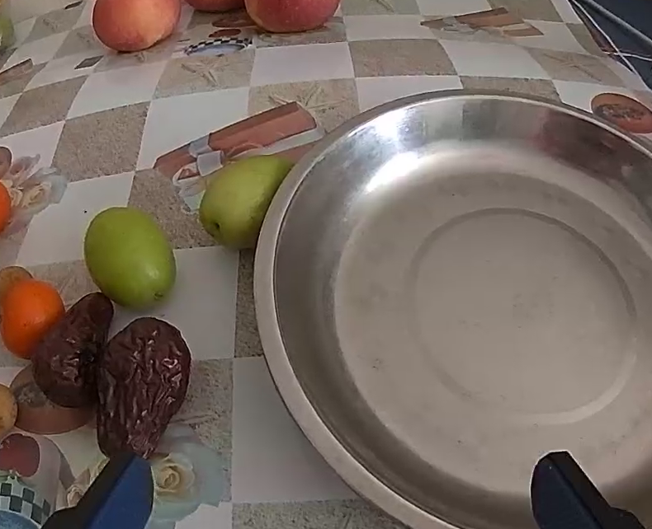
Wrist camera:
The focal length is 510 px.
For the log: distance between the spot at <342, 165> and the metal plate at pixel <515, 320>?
4.2 in
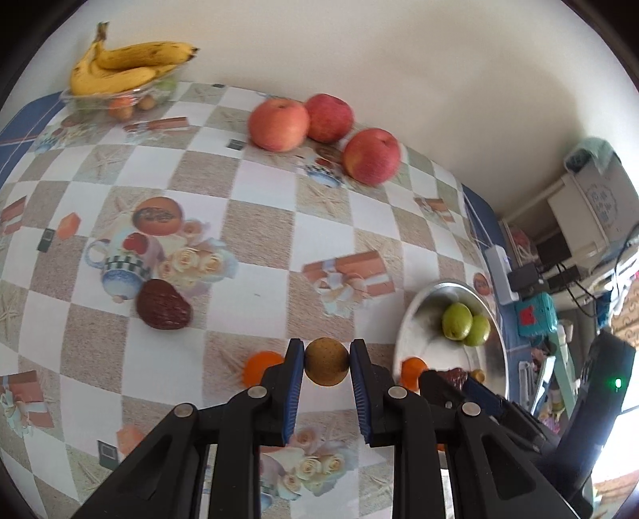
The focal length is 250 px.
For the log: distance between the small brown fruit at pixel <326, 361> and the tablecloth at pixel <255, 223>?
5.9 in
